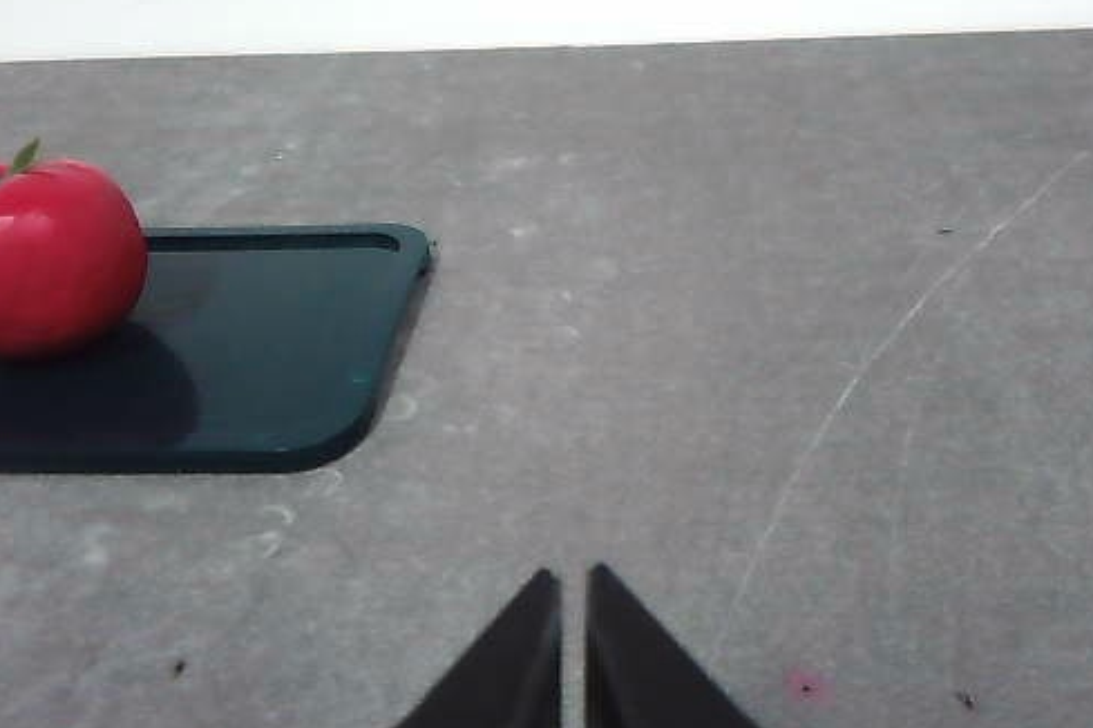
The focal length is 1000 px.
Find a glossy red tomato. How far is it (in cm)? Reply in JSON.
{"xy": [25, 262], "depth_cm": 34.1}
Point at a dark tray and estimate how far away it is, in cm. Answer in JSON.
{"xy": [253, 351], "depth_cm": 37.6}
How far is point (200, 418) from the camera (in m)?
0.34
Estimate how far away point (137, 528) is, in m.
0.30
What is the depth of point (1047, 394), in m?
0.34
